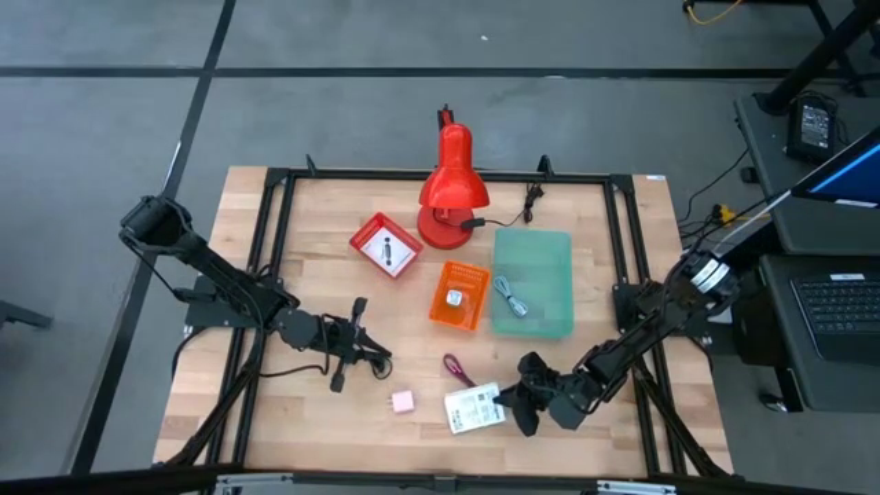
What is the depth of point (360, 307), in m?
0.847
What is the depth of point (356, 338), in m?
0.844
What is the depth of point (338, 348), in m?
0.767
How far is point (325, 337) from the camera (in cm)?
81.6
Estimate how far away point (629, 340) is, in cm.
74.4
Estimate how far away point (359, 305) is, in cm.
84.7
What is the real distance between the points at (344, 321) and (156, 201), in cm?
36.6
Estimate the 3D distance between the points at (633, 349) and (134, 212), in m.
0.857
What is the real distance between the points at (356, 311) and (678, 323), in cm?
55.3
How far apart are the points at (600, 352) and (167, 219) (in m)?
0.784
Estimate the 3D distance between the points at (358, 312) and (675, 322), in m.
0.547
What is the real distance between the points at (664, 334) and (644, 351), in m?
0.054
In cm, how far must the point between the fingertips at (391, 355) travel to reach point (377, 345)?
3.6
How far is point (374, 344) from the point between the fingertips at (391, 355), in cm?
4.2
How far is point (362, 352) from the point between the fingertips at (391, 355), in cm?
6.3
